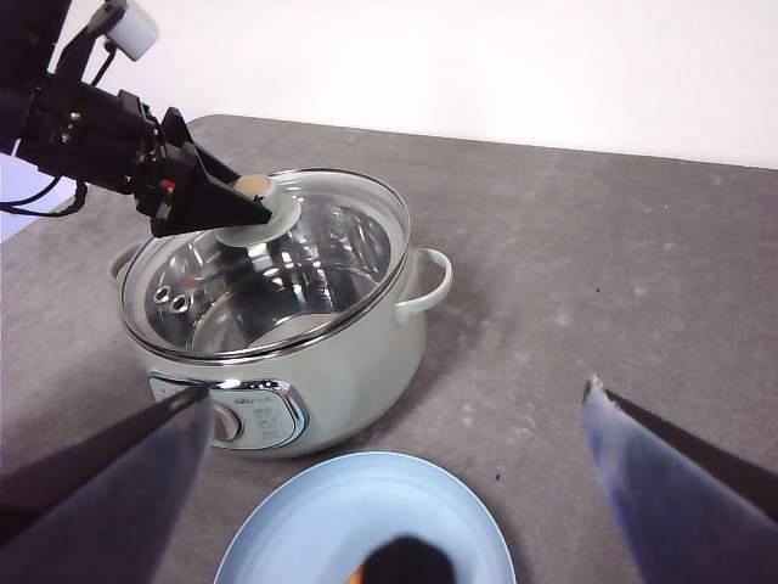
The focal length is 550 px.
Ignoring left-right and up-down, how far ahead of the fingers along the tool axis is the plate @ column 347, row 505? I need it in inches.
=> About 8.4 in
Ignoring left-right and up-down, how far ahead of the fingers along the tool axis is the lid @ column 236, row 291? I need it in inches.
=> About 14.3 in
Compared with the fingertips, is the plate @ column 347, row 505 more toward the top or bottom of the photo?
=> Bottom
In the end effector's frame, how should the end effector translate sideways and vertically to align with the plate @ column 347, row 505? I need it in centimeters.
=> 3.8 cm to the left, then 22.9 cm down
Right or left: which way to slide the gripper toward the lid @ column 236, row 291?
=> Left
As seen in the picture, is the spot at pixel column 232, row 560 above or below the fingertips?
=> Below
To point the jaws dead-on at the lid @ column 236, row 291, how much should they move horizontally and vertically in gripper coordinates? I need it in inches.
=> 6.0 in to the left, then 4.5 in down
